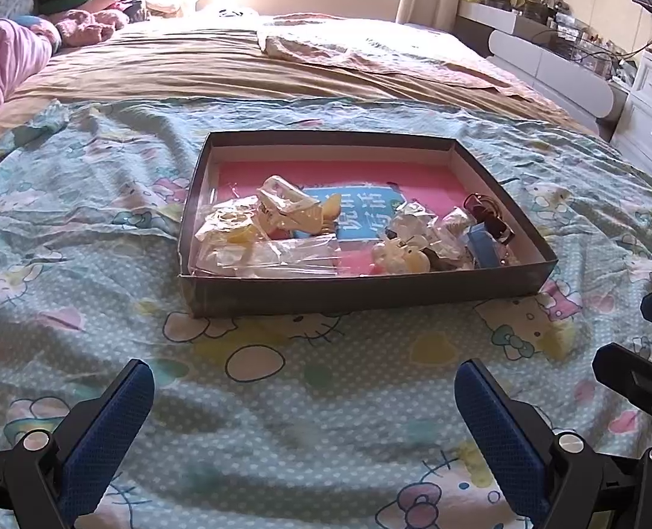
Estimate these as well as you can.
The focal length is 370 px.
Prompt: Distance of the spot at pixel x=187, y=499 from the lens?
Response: 15.2cm.

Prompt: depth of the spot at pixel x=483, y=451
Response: 9.0cm.

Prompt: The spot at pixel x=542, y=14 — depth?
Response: 168.3cm.

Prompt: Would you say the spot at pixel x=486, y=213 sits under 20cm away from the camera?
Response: No.

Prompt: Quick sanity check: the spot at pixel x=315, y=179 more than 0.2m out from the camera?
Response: Yes.

